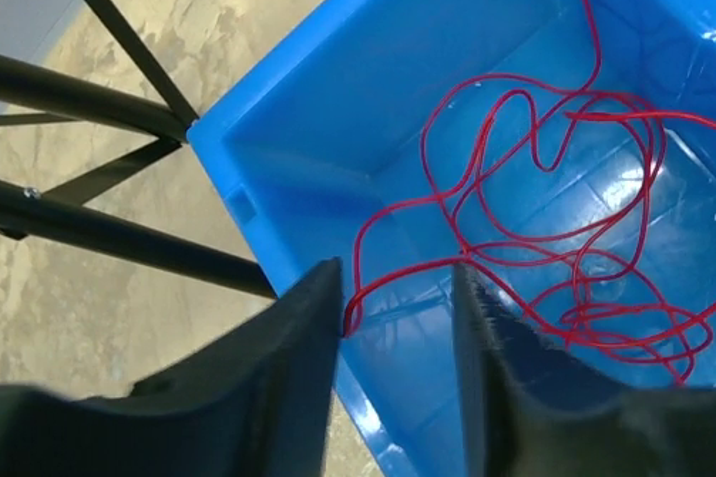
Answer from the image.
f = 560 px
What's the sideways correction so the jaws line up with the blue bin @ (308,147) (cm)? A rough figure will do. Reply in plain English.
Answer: About 4 centimeters left, I think.
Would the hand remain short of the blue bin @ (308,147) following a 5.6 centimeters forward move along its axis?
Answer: yes
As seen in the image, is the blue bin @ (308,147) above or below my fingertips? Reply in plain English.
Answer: In the image, the blue bin @ (308,147) is above the fingertips.
